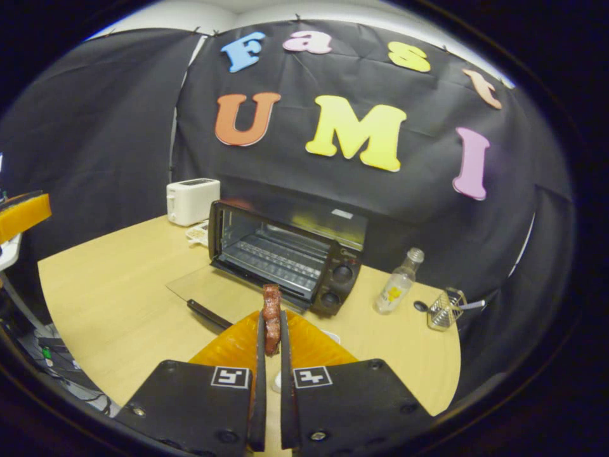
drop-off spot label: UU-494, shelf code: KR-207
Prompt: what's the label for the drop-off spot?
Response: the drop-off spot label is UU-494.

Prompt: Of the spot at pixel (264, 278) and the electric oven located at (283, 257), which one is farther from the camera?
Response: the electric oven located at (283, 257)

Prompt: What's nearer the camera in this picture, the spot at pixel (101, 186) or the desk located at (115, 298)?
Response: the desk located at (115, 298)

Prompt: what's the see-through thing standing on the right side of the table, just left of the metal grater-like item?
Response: it's a clear bottle.

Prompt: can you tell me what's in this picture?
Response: a gripper is holding a reddish-brown piece of what looks like meat over a light wooden table with kitchen items on it, in front of a black curtain with colorful letters.

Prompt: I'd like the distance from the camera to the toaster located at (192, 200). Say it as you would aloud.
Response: sixty-nine centimetres

